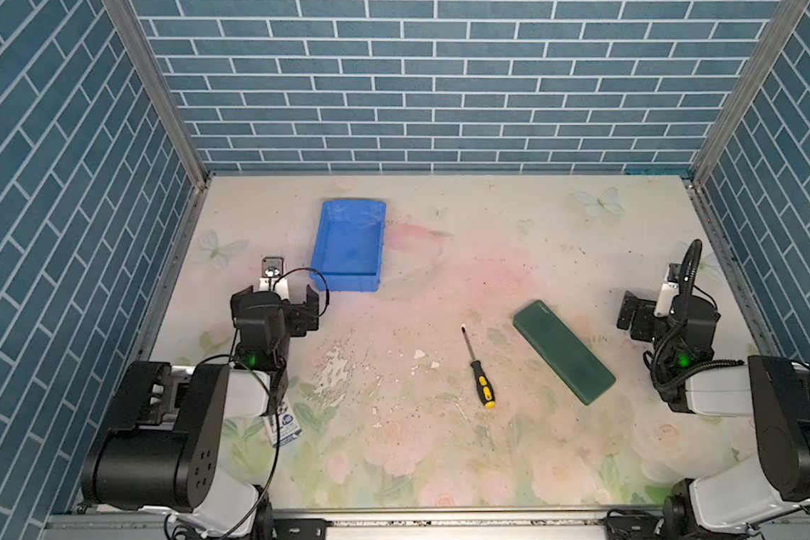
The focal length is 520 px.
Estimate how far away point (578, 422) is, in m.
0.88
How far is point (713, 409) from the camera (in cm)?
64.7
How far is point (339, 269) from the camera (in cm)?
103.6
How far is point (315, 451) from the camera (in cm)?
84.4
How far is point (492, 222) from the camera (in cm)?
115.7
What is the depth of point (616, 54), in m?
1.02
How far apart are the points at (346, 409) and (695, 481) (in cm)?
52.6
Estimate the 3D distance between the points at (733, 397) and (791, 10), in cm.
73.2
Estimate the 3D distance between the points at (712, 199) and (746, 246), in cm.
17.1
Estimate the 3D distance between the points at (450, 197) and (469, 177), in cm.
7.2
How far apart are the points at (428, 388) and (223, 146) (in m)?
0.73
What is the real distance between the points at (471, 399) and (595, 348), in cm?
25.2
